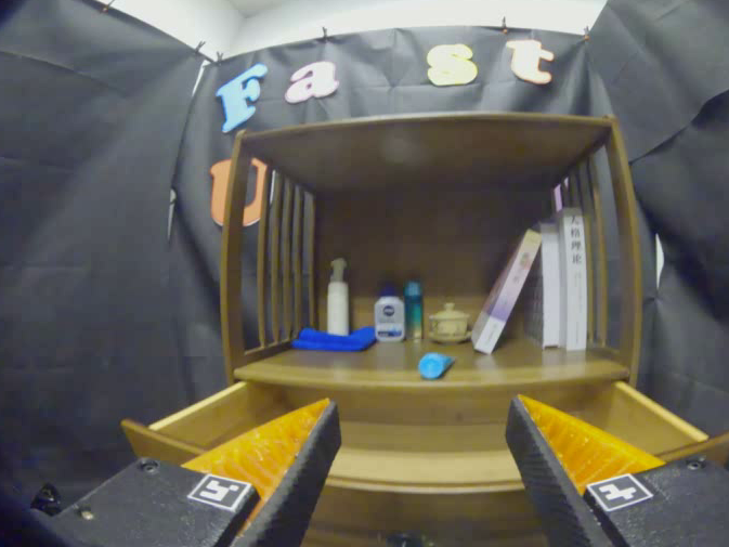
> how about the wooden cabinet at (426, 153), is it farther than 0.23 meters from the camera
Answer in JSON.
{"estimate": true}
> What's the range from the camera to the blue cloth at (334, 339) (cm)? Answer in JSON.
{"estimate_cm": 63}
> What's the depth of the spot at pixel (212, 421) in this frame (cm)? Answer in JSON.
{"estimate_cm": 35}
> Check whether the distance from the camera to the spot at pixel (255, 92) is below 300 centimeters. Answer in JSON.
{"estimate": true}
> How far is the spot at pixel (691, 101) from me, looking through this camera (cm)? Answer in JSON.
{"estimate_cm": 48}
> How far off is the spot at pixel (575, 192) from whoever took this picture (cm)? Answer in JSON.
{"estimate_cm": 51}
